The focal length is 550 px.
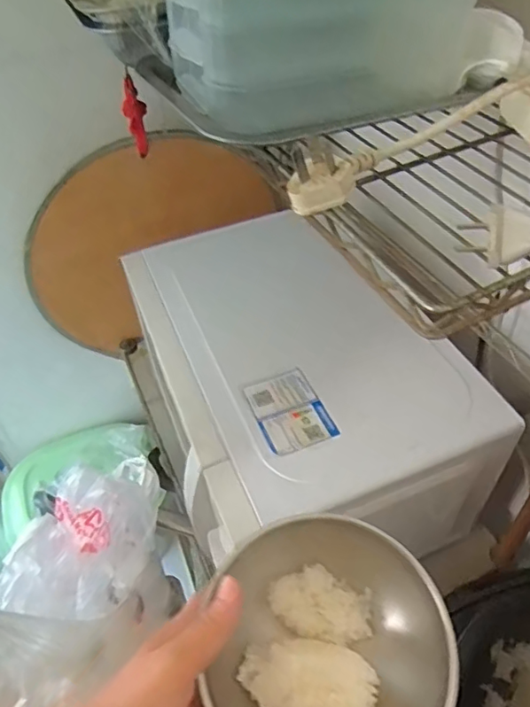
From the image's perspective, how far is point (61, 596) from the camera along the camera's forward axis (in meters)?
0.57

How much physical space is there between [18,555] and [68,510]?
0.09m

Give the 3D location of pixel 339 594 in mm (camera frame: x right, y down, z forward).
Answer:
(49, 157, 357)

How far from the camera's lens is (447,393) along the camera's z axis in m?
0.55

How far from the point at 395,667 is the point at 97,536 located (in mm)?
419

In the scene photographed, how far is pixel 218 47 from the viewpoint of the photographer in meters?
0.34

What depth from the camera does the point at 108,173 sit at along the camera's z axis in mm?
759

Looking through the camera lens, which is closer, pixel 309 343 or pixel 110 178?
pixel 309 343

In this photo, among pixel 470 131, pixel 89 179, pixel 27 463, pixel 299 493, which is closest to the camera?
pixel 470 131

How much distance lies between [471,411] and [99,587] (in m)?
0.40

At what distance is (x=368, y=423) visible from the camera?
0.52 m

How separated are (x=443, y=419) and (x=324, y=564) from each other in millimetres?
209

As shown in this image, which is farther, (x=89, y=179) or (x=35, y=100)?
(x=35, y=100)

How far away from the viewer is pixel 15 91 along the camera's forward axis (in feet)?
3.67

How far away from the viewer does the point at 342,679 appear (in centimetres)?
31.4

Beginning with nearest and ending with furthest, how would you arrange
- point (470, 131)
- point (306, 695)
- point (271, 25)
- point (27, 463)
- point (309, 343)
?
point (306, 695)
point (271, 25)
point (470, 131)
point (309, 343)
point (27, 463)

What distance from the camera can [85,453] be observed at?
3.687 ft

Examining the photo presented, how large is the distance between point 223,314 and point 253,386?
0.473 ft

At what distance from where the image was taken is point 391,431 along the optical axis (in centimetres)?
51.0

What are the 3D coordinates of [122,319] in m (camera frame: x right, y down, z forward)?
(-0.239, -0.057, 0.921)

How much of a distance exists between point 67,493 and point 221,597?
0.41m

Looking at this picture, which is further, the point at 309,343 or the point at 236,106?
the point at 309,343

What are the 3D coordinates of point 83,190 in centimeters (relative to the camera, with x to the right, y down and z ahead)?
(-25.1, -22.6, 75.8)
